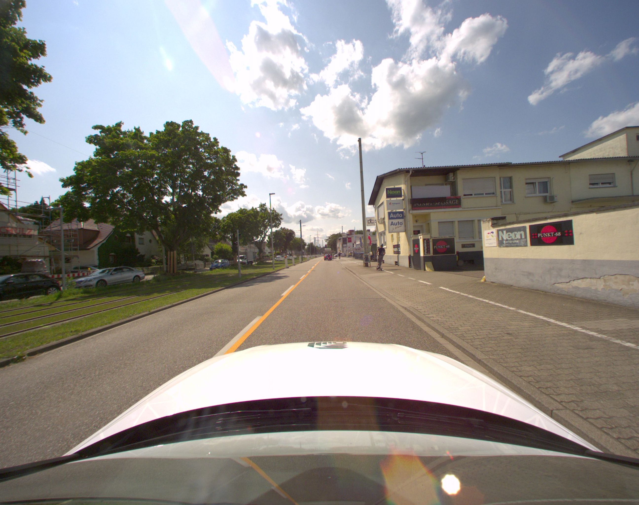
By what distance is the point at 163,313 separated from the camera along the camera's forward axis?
703 centimetres

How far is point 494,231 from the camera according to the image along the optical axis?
8.41m

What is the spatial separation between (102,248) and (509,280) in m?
41.4

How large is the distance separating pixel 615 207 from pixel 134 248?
46472mm

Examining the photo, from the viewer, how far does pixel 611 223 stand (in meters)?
5.00

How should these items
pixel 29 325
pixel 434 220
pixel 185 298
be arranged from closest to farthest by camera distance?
pixel 29 325 < pixel 185 298 < pixel 434 220

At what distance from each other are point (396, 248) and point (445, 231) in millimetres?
4311

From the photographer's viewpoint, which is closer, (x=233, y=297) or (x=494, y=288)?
(x=494, y=288)

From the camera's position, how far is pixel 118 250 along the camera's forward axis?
33.0 meters

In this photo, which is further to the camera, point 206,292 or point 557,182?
point 557,182

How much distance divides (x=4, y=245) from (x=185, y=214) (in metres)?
16.3

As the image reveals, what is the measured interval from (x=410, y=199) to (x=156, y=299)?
53.5ft

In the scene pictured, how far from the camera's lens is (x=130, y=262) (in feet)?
109

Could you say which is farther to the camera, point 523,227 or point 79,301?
point 79,301

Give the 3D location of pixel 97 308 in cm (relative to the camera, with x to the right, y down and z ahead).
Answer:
(-811, 202, 855)

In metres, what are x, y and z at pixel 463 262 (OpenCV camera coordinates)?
(10.42, 0.81, 17.81)

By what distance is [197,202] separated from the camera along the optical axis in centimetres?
2201

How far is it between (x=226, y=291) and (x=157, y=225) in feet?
60.0

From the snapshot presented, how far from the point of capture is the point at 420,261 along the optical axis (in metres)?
15.3

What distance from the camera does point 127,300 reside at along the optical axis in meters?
10.2

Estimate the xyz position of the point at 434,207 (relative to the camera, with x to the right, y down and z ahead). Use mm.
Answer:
(8091, -3118, 17566)

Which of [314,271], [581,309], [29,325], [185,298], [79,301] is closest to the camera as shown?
[581,309]

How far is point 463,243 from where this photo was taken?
17.6 m
